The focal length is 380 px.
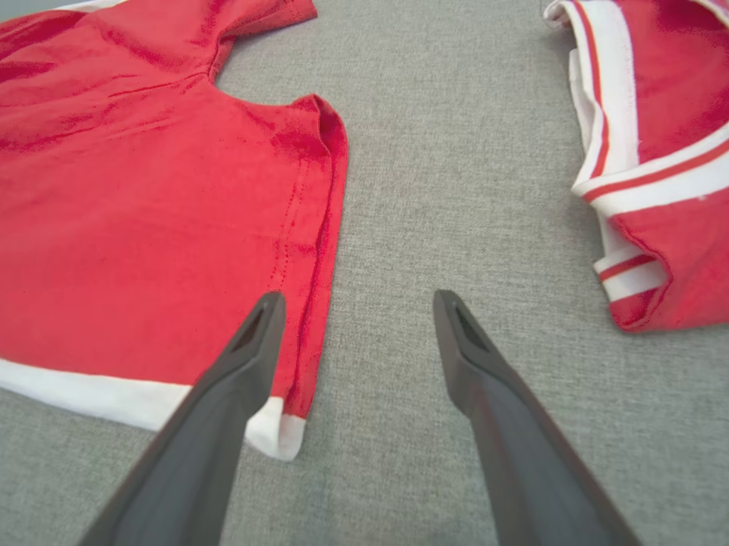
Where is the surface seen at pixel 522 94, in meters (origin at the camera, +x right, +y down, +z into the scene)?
(0.077, -0.087, 0.185)

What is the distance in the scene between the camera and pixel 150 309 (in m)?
0.149

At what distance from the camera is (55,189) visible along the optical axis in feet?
0.609

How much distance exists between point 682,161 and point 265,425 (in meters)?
0.156

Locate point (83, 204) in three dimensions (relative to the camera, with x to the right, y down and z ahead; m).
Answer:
(-0.142, -0.035, 0.180)

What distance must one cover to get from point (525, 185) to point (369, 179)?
65mm

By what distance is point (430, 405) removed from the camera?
0.122 m

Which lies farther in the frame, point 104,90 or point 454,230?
point 104,90

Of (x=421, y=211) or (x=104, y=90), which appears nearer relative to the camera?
(x=421, y=211)

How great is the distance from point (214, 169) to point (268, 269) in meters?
0.064

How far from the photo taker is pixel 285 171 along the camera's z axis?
17.0cm

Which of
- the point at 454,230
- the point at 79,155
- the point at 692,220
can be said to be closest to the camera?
the point at 692,220

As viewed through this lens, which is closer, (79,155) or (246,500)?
(246,500)

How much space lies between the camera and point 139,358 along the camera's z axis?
0.460 ft

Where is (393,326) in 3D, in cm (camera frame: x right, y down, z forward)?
(1.0, 1.9, 13.5)

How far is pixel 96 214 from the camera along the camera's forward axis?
0.176 m

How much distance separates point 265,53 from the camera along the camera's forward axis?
0.234 m

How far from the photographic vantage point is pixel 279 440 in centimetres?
12.0

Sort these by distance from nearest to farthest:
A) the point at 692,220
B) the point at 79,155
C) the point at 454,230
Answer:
the point at 692,220 < the point at 454,230 < the point at 79,155

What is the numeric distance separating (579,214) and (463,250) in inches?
1.85

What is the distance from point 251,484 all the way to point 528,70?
225mm

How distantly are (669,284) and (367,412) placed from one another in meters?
0.098

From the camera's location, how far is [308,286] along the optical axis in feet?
0.466
